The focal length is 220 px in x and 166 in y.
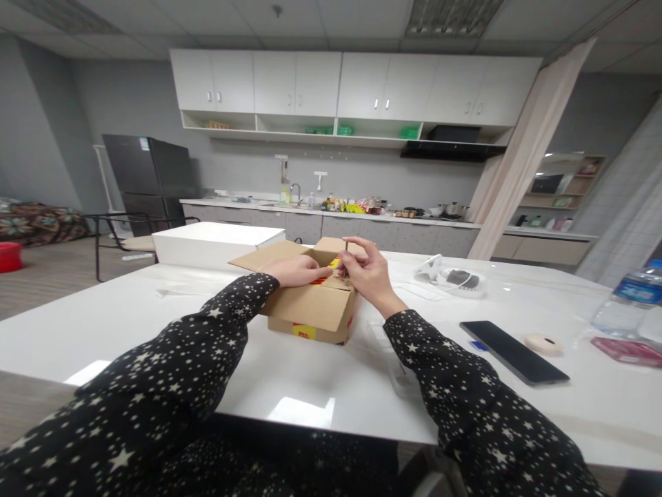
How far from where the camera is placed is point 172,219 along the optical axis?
9.056 feet

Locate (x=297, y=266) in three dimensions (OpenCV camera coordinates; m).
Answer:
(-0.052, 0.038, 0.342)

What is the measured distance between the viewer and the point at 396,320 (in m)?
0.300

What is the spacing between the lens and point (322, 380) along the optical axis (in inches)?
12.26

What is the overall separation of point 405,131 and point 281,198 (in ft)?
5.580

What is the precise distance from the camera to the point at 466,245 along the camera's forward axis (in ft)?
7.635

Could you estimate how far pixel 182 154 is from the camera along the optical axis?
2.721 meters

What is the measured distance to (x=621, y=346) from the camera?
406mm

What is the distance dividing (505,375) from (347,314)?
29.2 cm

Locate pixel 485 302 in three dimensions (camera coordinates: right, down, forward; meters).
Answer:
(0.448, 0.208, 0.604)

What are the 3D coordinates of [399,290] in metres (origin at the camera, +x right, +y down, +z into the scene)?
(0.199, 0.164, 0.618)

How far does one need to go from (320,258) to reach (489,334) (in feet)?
1.410

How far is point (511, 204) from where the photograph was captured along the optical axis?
1.936 metres

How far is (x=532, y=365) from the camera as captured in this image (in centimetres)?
35.2

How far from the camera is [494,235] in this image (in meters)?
2.070

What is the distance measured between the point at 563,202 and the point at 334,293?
3.684 metres
